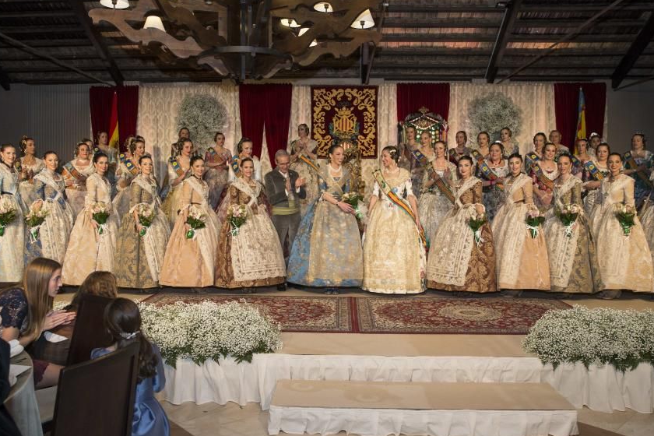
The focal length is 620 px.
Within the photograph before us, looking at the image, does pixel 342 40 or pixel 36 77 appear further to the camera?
pixel 36 77

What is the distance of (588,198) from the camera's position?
337 inches

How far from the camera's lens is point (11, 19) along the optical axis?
34.7 feet

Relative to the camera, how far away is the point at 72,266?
23.4 feet

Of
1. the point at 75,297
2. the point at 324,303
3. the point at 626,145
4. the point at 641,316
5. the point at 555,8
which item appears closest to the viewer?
the point at 75,297

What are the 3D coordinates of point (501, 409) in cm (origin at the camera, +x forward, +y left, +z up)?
(377, -105, -115)

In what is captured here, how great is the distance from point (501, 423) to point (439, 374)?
28.4 inches

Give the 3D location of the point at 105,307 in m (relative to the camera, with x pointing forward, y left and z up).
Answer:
(3.02, 1.08, -0.44)

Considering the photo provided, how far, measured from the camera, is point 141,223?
22.8 ft

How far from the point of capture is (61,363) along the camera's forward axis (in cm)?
357

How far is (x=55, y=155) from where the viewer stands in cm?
734

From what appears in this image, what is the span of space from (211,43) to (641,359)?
3.58 metres

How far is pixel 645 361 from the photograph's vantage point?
4355 mm

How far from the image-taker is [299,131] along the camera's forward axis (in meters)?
10.5

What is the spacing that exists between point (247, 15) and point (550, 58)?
8976 mm

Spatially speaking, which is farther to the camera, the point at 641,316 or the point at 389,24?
the point at 389,24

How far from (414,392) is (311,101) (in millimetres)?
8396

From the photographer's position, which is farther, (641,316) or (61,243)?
(61,243)

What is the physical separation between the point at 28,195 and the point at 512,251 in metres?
5.73

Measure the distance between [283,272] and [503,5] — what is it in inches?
231

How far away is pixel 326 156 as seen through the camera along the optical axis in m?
11.7

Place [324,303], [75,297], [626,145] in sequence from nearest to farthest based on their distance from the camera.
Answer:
[75,297], [324,303], [626,145]

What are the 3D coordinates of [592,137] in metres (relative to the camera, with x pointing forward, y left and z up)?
(9.80, -4.15, 1.26)
